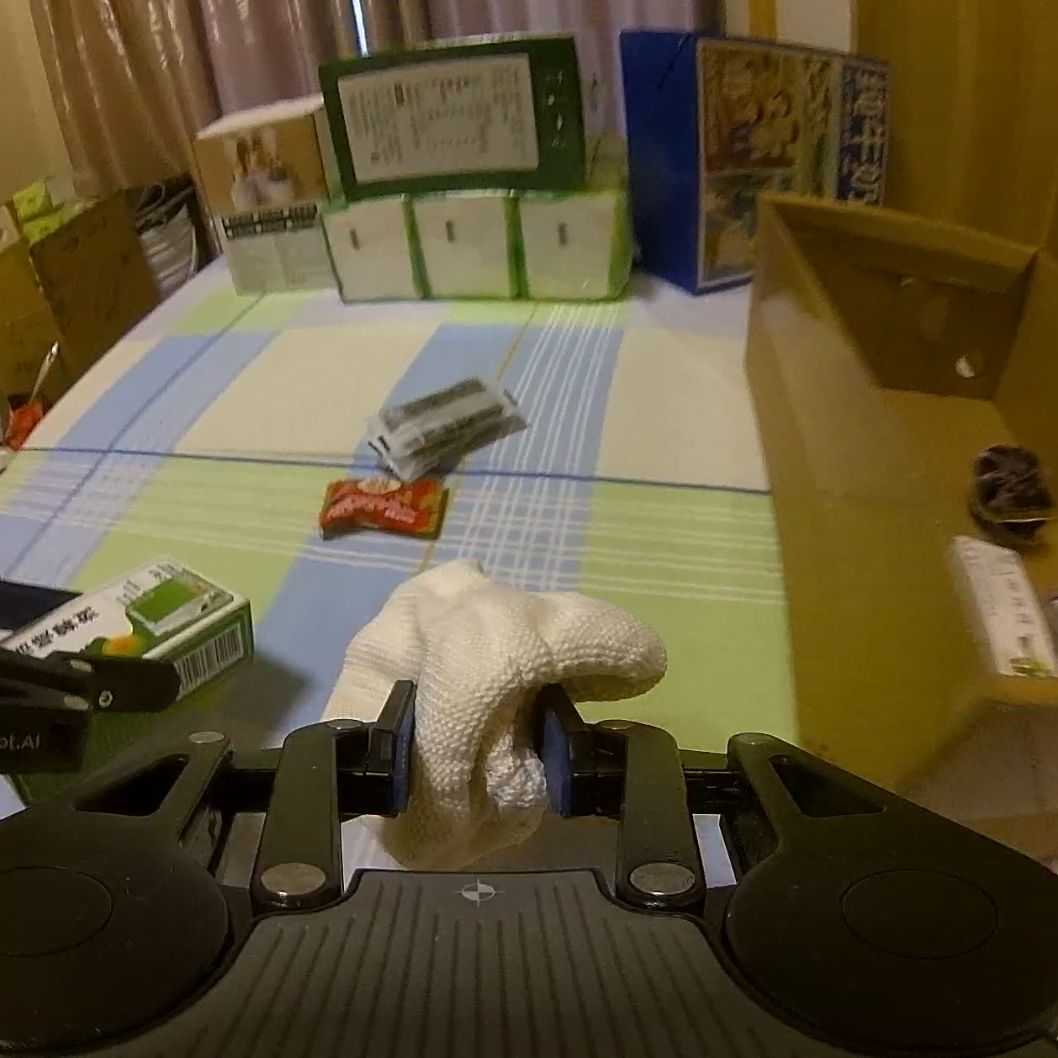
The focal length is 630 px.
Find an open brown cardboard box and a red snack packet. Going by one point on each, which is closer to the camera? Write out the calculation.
Open brown cardboard box: pixel (900, 436), depth ≈ 14.0 cm
Red snack packet: pixel (384, 507), depth ≈ 32.4 cm
Depths: 14.0 < 32.4
Closer to the camera: open brown cardboard box
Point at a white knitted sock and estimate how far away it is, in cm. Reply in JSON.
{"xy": [496, 680], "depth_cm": 11.5}
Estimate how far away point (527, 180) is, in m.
0.423
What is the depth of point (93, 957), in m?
0.039
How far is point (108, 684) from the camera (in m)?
0.162
